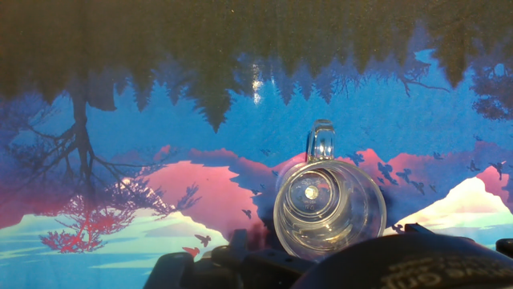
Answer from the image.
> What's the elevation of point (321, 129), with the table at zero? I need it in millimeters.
85
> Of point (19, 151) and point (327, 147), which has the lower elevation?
point (19, 151)
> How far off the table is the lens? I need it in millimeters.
427
